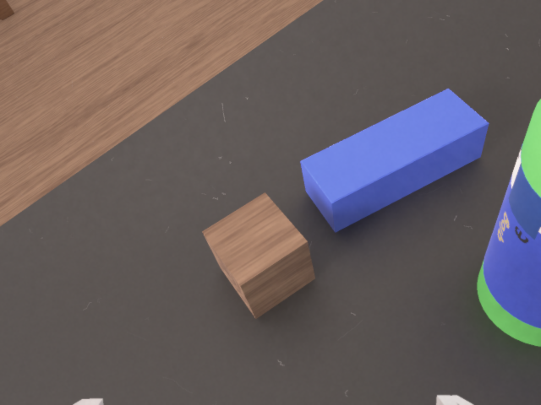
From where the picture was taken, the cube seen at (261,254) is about 8 inches away.
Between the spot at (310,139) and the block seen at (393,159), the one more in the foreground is the block seen at (393,159).
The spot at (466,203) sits 9 inches from the camera.
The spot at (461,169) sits 9 inches from the camera.
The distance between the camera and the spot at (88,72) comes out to 68 inches.
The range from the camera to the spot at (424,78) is 11 inches.
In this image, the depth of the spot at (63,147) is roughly 61 inches.
